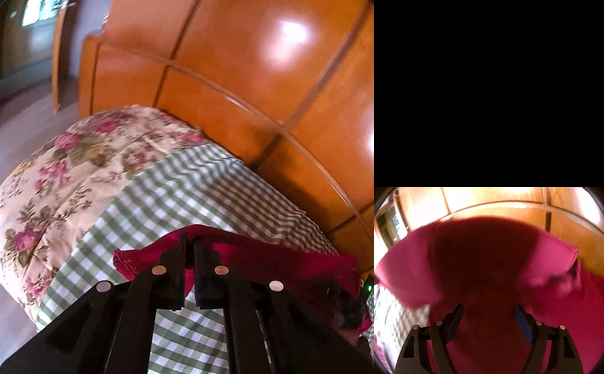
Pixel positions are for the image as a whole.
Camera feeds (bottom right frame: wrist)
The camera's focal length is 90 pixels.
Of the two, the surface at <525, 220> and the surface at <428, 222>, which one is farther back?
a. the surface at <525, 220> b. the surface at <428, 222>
b.
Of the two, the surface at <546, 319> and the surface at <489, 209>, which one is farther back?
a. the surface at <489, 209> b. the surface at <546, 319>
a.
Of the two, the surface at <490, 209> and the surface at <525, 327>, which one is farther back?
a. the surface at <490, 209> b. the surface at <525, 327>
a.
